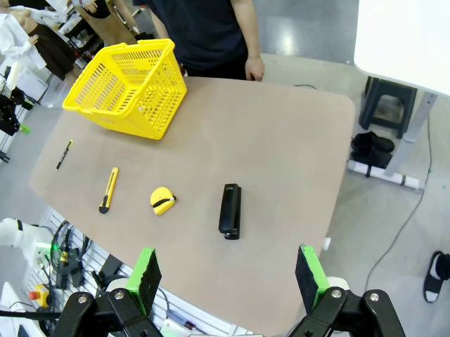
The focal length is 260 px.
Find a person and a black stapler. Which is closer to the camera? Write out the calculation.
Person: pixel (211, 29), depth ≈ 80.5 cm
Black stapler: pixel (230, 209), depth ≈ 52.6 cm
Compare the depths: 52.6 < 80.5
Closer to the camera: black stapler
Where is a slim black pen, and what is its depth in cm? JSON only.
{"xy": [64, 155], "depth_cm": 87.8}
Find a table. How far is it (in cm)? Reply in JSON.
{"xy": [274, 140], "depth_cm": 60.2}
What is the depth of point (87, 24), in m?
2.346
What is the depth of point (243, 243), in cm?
53.0
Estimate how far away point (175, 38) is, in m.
0.889
